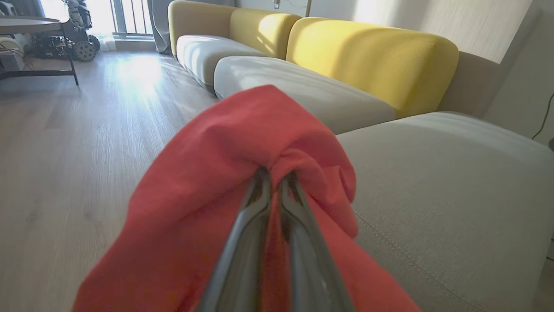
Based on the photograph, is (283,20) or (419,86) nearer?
(419,86)

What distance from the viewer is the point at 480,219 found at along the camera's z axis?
0.416 metres

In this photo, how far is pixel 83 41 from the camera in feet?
7.427

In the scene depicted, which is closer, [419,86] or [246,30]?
[419,86]

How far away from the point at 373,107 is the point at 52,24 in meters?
2.129

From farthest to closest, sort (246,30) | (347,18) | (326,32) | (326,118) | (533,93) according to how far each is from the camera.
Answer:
(246,30) → (347,18) → (326,32) → (533,93) → (326,118)

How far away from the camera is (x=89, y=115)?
1.349 m

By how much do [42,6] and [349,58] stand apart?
3.345 metres

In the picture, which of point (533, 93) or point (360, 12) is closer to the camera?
point (533, 93)

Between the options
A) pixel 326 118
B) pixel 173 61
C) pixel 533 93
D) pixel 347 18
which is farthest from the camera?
pixel 173 61

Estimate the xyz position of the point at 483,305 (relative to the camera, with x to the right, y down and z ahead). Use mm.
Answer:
(295, 215, 310)

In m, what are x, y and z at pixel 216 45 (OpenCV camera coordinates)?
(-0.496, -0.906, 1.826)

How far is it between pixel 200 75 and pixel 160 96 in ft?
1.147

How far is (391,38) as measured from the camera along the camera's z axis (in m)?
1.106

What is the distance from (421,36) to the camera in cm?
101.1

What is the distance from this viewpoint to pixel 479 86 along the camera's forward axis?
3.387 feet

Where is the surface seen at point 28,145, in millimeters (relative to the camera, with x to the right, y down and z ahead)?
(-1182, -48, 1038)

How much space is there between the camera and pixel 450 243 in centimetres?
37.4

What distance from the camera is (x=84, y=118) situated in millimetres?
1314

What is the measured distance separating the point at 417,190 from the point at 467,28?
3.658 ft

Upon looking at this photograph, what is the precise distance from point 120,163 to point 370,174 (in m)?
1.032

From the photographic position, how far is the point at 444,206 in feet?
1.437

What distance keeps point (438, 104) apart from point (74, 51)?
128.12 inches
